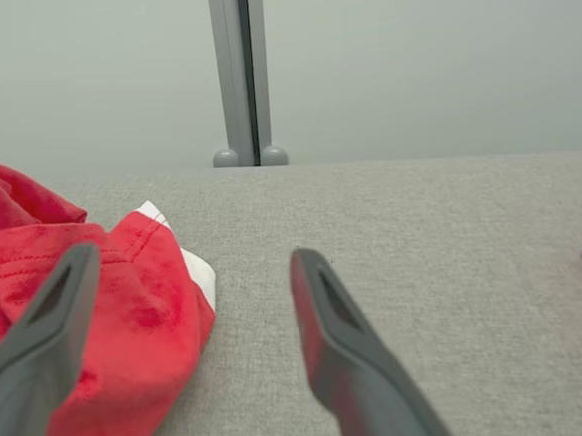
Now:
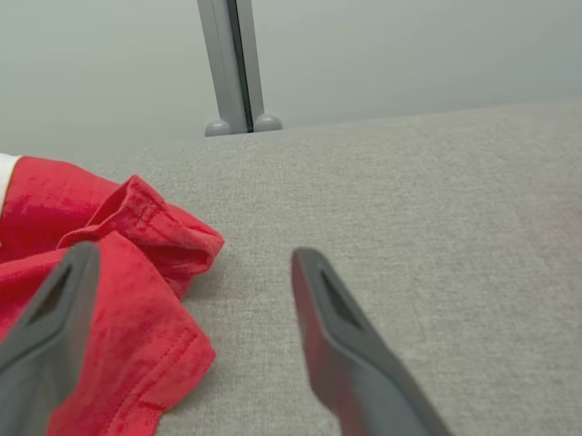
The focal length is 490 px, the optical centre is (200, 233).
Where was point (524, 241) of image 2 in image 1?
[520, 289]
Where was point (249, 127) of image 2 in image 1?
[256, 159]
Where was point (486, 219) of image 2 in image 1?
[485, 266]
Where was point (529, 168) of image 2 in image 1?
[527, 219]
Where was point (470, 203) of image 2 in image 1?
[470, 249]
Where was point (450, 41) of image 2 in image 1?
[454, 87]
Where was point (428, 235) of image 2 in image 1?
[430, 278]
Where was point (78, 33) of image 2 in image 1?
[96, 58]
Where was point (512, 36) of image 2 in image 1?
[514, 86]
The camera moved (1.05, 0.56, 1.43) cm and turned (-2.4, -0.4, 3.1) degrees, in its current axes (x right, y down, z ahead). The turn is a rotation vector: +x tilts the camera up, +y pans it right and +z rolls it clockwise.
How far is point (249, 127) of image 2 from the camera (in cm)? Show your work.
In image 1: (256, 159)
Lens distortion: small
With the camera's turn undone = (256, 159) rotated by (2.4, 0.4, -3.1) degrees = (255, 135)
Shift in y = 135 - 127 = 8 px, too small to triangulate
Depth ~ 71.9 cm
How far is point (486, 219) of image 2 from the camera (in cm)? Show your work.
In image 1: (485, 266)
Lens distortion: small
With the camera's turn undone = (485, 266) rotated by (2.4, 0.4, -3.1) degrees = (490, 230)
Shift in y = 230 - 219 = 11 px
Pixels from centre = 230 - 233 = -3 px
Depth = (focal length * move down - pixels from centre * move ahead) / shift = (490 * 0.56 - (-3) * 1.43) / 11 = (274.4 - (-4.29)) / 11 = 278.69 / 11 = 25.3 cm
